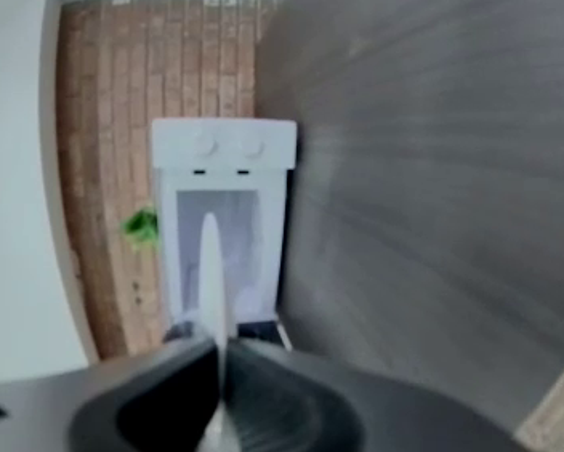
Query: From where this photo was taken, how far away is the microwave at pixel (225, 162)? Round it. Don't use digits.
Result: fifteen inches
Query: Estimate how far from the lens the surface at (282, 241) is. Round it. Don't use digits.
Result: twenty-one inches
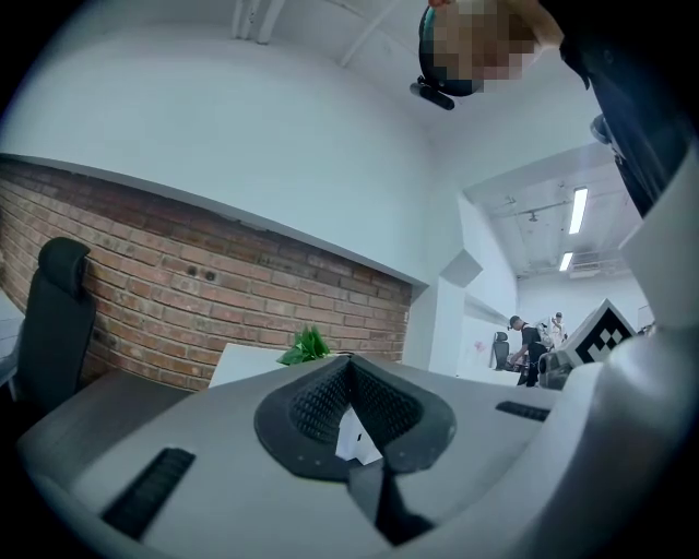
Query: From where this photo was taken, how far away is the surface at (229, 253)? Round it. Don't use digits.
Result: twenty-one inches
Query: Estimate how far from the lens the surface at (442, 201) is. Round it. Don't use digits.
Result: thirty-nine inches
